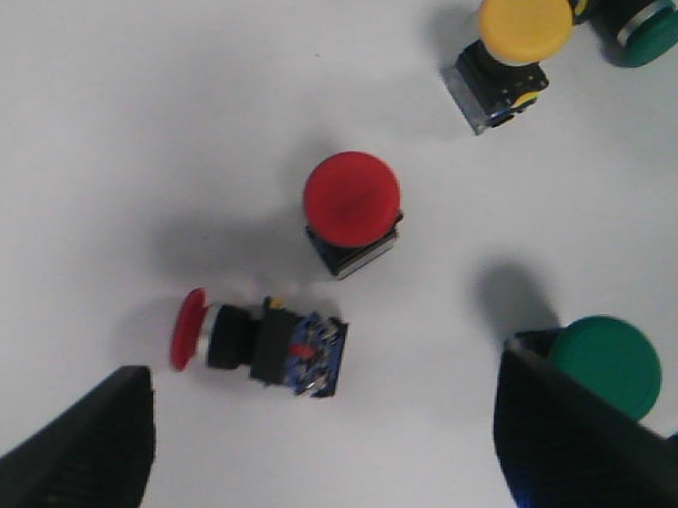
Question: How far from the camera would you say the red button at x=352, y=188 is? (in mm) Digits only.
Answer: 234

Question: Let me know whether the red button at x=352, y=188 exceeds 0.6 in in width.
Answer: Yes

